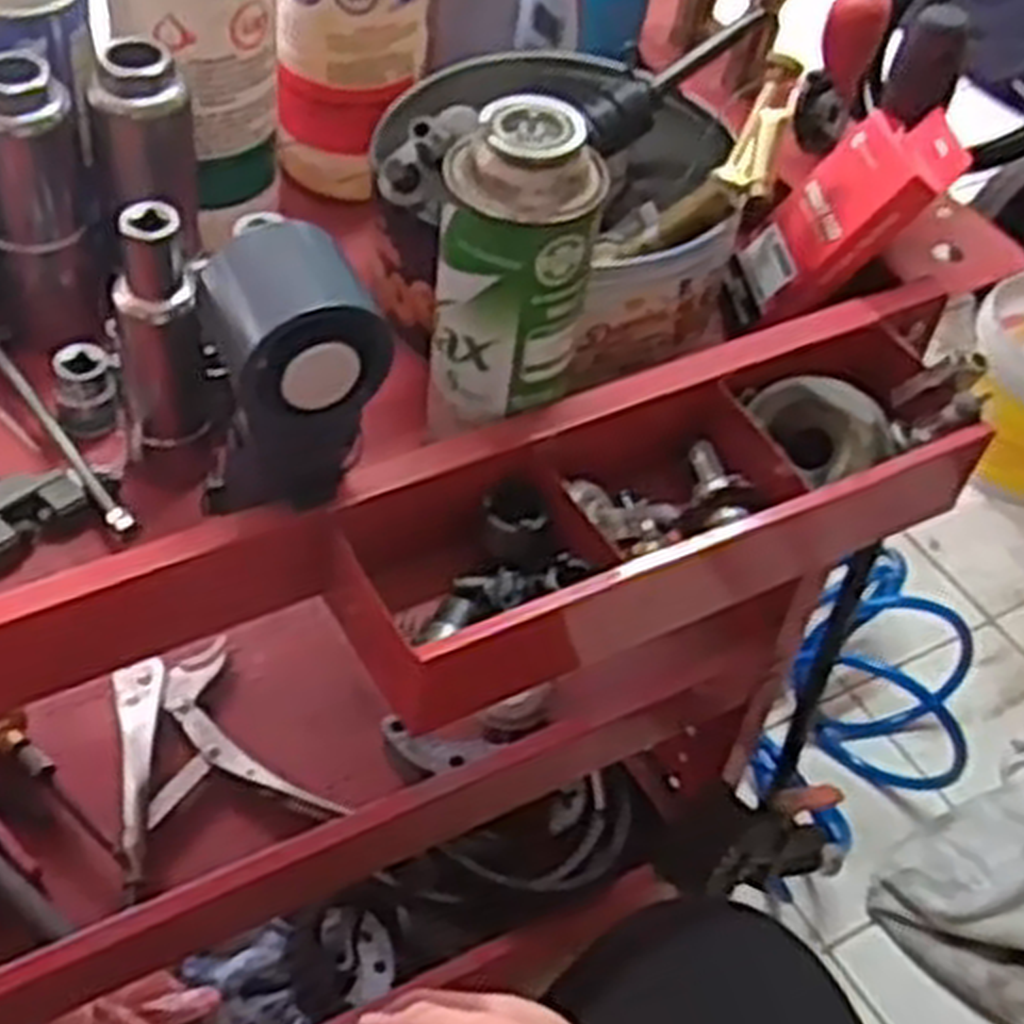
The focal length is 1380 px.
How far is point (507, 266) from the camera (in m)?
0.565
